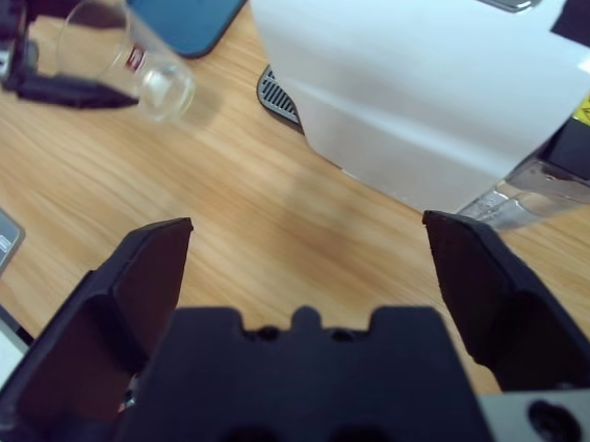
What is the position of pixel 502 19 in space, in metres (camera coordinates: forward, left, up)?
(0.137, -0.093, 0.090)

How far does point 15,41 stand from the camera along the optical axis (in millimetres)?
234

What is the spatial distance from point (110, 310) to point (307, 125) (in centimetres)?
27.1

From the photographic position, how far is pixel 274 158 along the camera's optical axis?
0.38 meters

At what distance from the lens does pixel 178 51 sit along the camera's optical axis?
1.423 feet

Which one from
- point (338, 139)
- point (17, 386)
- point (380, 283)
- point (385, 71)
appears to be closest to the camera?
point (17, 386)

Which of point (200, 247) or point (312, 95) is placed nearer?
point (312, 95)

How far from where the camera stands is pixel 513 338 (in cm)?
7.5

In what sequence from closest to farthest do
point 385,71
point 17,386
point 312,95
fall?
point 17,386, point 385,71, point 312,95

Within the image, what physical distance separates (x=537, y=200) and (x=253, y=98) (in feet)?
1.09

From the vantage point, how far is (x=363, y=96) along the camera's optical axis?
0.21 meters

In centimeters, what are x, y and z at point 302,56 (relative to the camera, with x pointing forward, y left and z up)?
(21.2, -0.5, 11.0)

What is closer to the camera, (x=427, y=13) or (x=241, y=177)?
(x=427, y=13)

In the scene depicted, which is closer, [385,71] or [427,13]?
[427,13]

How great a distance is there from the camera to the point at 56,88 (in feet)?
0.82

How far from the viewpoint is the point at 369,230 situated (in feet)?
1.12

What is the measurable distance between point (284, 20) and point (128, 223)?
1.044ft

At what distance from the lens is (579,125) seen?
166 millimetres

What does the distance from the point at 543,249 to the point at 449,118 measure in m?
0.23

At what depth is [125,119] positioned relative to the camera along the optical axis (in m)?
0.44

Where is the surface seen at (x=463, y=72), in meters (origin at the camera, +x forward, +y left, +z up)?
(0.156, -0.085, 0.075)

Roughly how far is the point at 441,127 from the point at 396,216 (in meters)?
0.16

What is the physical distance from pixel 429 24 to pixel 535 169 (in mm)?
100
